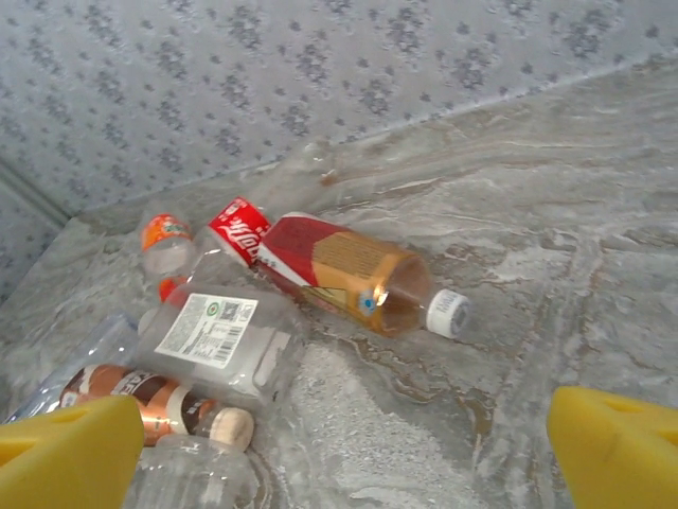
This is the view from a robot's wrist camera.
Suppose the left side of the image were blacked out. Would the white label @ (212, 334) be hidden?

yes

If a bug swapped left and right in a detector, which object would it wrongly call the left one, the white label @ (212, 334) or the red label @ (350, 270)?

the red label

